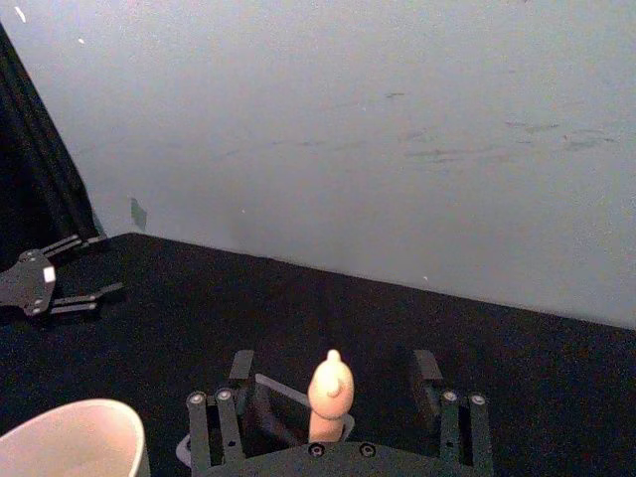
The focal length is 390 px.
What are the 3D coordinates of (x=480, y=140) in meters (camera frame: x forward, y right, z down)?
(0.354, 0.150, -0.089)

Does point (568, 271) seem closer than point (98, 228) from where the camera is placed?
Yes

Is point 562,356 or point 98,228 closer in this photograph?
point 562,356

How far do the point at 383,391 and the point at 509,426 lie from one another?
0.099 meters

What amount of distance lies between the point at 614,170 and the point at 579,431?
0.652ft

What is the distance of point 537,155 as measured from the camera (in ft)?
1.091

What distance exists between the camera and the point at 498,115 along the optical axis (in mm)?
336

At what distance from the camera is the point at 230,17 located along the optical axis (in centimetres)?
45.5

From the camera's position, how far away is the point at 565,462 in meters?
0.255

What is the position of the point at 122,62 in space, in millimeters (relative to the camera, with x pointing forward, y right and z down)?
(615, -306, -280)

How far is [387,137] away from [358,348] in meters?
0.218

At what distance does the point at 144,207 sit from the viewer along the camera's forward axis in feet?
2.582

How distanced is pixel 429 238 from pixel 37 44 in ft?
2.696

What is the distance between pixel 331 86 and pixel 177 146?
0.321 metres

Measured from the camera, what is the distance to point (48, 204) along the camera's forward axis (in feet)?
2.868

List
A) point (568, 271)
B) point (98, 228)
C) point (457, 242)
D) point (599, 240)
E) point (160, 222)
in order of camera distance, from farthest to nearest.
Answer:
point (98, 228)
point (160, 222)
point (457, 242)
point (568, 271)
point (599, 240)

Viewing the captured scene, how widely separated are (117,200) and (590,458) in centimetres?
87.9

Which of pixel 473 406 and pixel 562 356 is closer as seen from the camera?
pixel 473 406

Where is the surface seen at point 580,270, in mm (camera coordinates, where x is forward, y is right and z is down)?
(354, 242, 29)

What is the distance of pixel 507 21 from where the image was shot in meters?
0.302

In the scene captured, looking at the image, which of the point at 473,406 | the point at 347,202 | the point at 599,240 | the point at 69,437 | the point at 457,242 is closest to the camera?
the point at 473,406

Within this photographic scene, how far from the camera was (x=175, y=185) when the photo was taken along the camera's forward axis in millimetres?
685

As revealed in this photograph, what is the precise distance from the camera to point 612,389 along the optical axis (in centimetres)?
29.5
